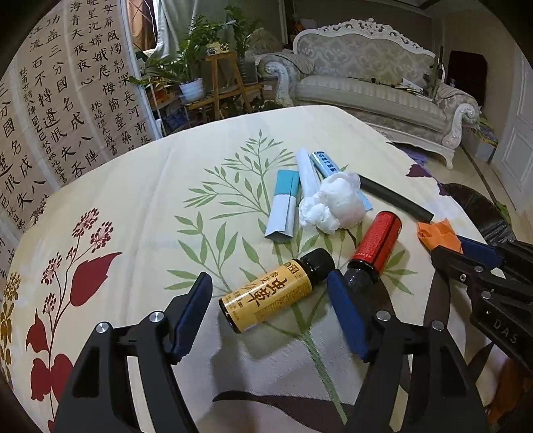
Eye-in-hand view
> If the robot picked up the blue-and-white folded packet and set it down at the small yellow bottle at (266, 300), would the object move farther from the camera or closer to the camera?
closer
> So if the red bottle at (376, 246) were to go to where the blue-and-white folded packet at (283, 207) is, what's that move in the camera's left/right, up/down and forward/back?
left 5.7 cm / up 2.8 cm / forward 4.4 cm
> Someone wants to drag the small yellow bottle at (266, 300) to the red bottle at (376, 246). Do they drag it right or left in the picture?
right
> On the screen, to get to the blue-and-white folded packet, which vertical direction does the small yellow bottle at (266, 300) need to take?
up
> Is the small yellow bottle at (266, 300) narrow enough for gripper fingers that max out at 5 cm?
yes
